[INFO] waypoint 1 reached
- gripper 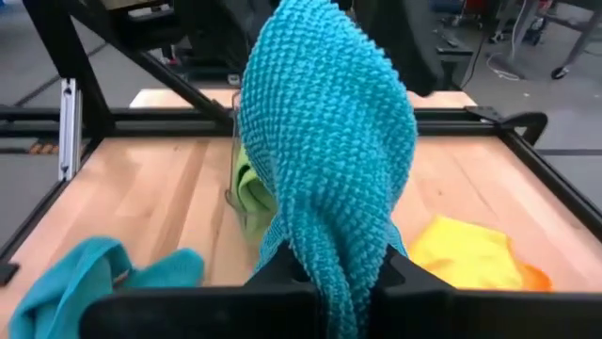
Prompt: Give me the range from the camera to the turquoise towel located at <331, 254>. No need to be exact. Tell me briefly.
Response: Estimated at 0.06 m.

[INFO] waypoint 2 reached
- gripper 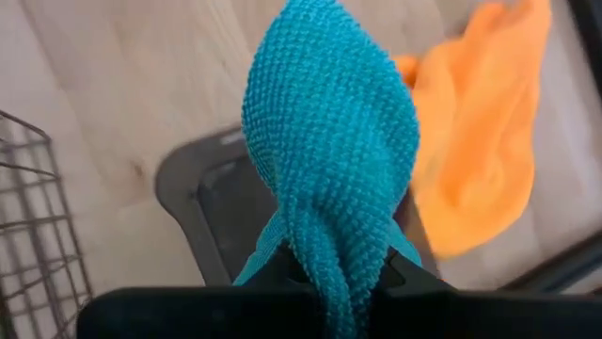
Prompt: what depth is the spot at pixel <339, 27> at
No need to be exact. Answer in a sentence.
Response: It's roughly 0.06 m from the lens.

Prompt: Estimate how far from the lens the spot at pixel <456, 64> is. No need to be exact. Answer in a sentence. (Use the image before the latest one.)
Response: It's 1.89 m away.

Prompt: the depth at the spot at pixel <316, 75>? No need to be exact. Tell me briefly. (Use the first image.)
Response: Depth: 0.06 m.

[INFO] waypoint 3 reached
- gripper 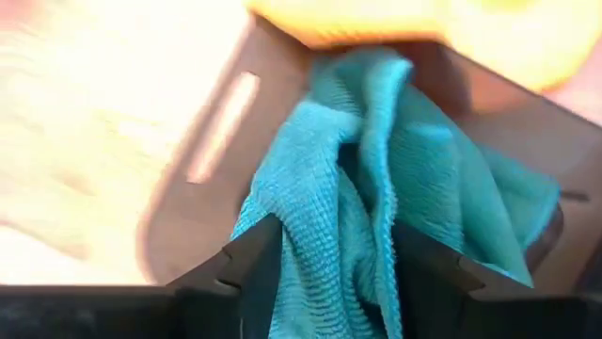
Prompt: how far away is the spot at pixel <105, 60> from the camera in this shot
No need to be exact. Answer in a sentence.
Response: The depth is 0.22 m.

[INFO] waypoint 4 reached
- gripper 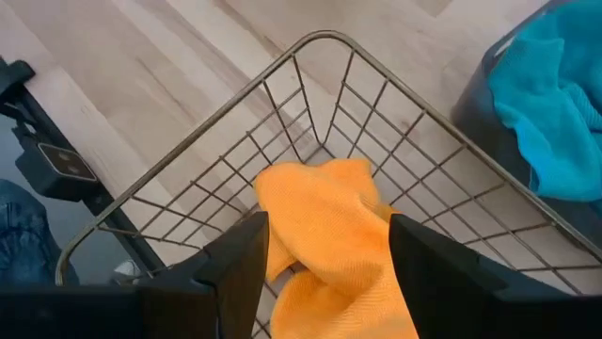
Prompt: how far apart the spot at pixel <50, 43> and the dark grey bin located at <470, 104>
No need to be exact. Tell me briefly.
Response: approx 0.46 m

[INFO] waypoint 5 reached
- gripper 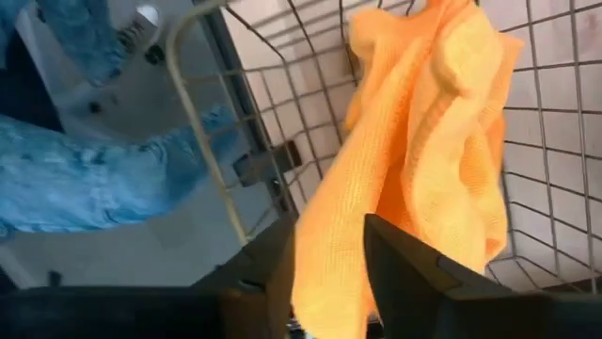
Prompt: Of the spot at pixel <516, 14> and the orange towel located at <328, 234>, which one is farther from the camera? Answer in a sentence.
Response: The more distant is the spot at pixel <516, 14>.

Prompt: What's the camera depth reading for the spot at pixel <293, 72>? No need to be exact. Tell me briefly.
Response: Looks like 0.25 m.

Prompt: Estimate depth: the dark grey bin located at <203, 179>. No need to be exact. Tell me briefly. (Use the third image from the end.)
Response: Approximately 0.21 m.

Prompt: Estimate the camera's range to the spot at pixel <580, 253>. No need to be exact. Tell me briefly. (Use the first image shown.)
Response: 0.37 m.

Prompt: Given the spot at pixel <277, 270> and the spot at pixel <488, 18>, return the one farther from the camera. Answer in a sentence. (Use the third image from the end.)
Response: The spot at pixel <488, 18> is further away.

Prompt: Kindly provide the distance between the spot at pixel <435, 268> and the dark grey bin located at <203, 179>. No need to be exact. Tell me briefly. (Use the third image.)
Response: Close to 0.17 m.

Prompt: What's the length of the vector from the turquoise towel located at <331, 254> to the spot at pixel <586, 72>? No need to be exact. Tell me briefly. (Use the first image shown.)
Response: Best guess: 4.00 m.

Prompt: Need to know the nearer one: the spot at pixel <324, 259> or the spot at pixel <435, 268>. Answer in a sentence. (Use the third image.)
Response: Pretty sure it's the spot at pixel <435, 268>.

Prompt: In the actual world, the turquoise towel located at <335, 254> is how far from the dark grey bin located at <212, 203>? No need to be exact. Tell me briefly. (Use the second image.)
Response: Close to 0.20 m.

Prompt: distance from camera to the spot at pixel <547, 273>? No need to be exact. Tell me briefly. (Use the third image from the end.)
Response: Somewhere near 0.17 m.

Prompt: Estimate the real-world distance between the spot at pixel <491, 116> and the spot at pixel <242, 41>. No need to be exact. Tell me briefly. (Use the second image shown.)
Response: Estimated: 0.22 m.

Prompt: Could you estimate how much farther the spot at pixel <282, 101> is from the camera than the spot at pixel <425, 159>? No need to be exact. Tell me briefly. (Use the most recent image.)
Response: Close to 0.11 m.

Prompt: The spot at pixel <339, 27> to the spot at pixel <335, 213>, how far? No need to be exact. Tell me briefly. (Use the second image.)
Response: Estimated: 0.04 m.

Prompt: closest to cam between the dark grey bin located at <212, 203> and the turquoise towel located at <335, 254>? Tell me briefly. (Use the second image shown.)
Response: Going with the turquoise towel.

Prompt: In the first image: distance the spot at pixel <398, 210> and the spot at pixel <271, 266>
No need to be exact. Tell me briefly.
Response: Roughly 0.38 m.

